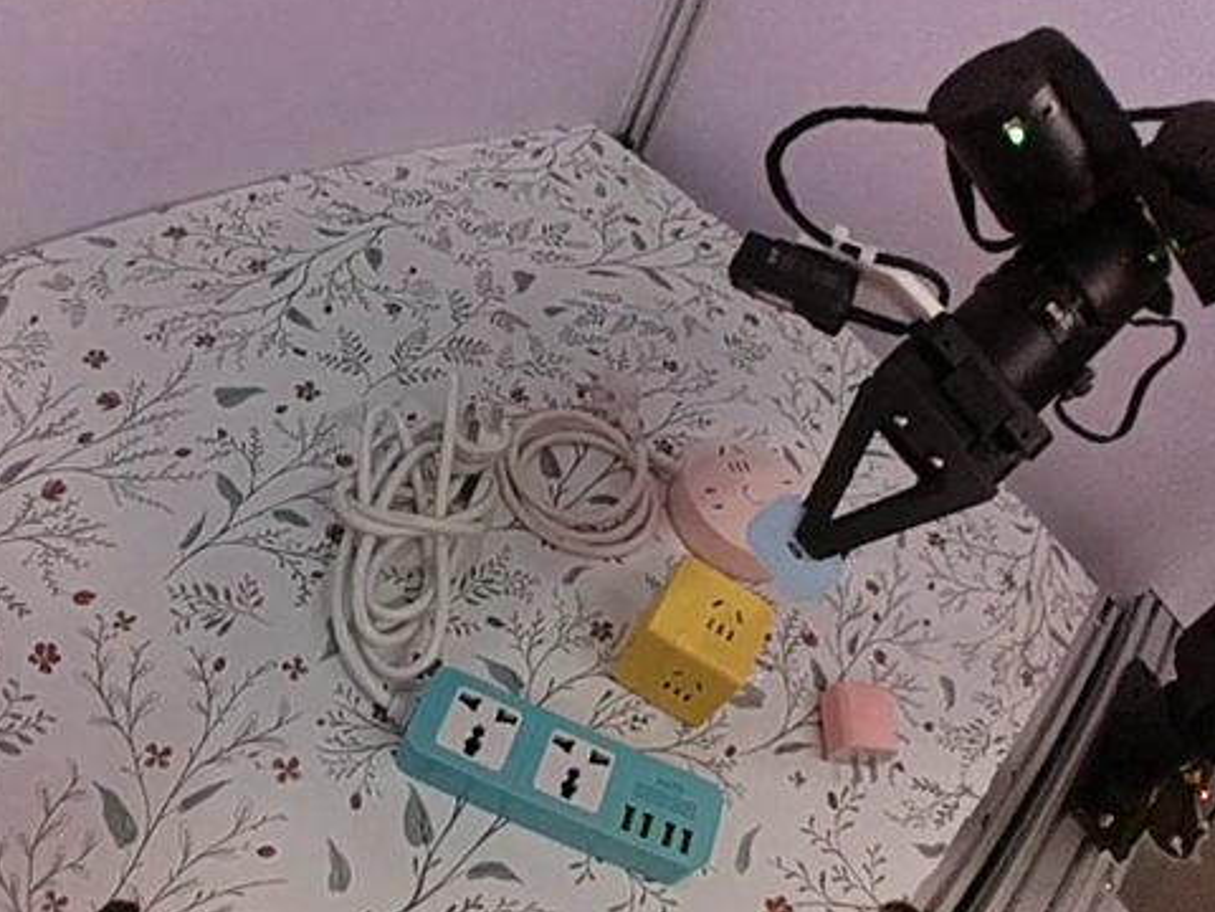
### If the pink plug @ column 856, row 710 and the teal power strip @ column 492, row 748 swapped places, would the pink plug @ column 856, row 710 end up farther left in the picture?
Options: yes | no
yes

### To wedge a folded napkin into the gap between the pink plug @ column 856, row 710 and the teal power strip @ column 492, row 748, which side of the teal power strip @ column 492, row 748 should it go against, from the camera's view: right or left?
Options: left | right
right

